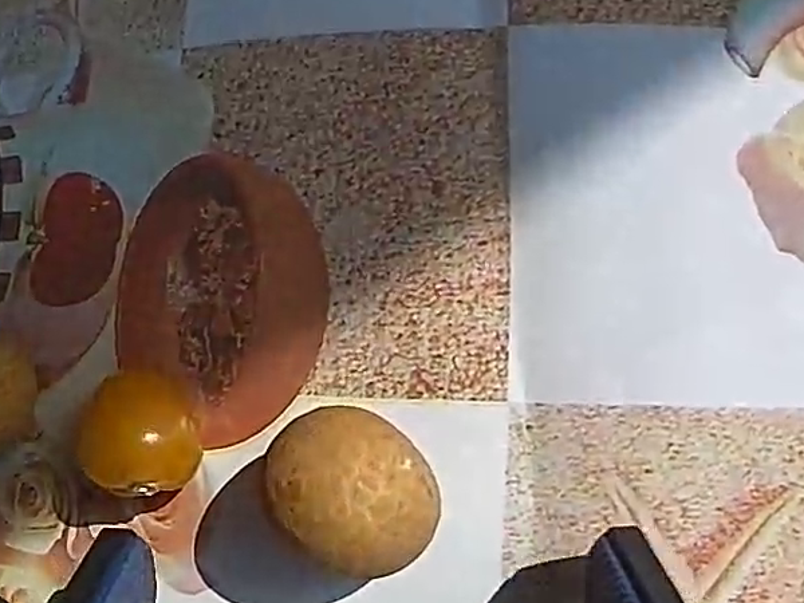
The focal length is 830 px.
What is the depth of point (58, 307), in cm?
15.3
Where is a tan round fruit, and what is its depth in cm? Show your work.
Location: (354, 493)
Edges: (286, 426), (417, 556)
Span in the image = √((417 − 286)² + (556 − 426)²) = 185 px
Real span ≈ 2.7 cm
Depth = focal length × real span / span in the image = 830 × 2.7 / 185 = 12.1 cm
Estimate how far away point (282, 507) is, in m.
0.116
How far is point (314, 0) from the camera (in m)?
0.147
